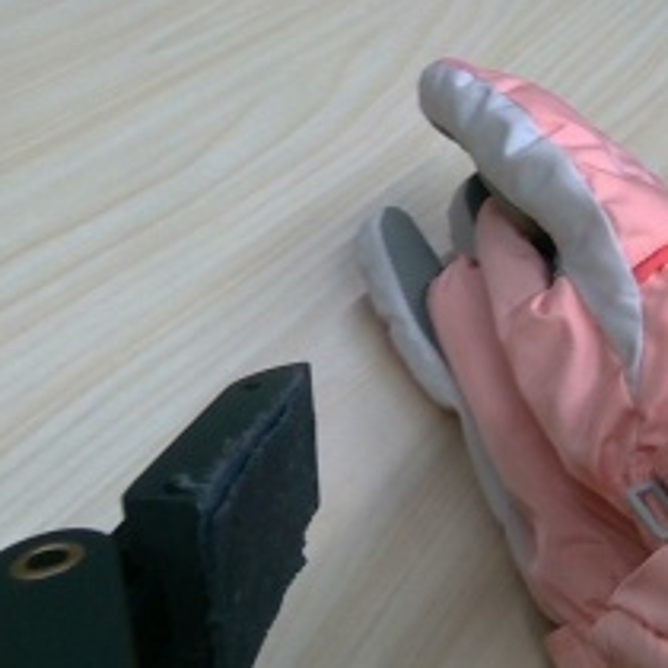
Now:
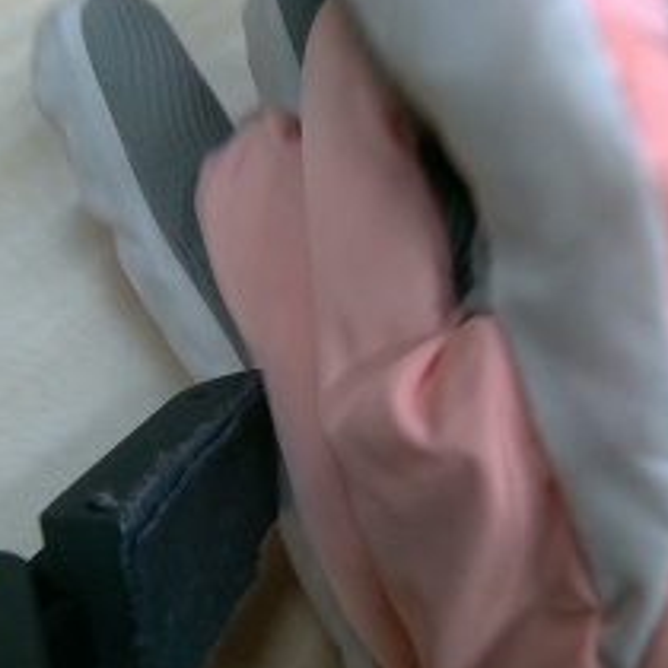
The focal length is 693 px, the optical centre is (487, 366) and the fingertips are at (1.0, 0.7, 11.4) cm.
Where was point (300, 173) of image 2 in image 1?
[479, 279]
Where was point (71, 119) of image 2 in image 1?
[374, 271]
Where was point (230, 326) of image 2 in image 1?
[445, 359]
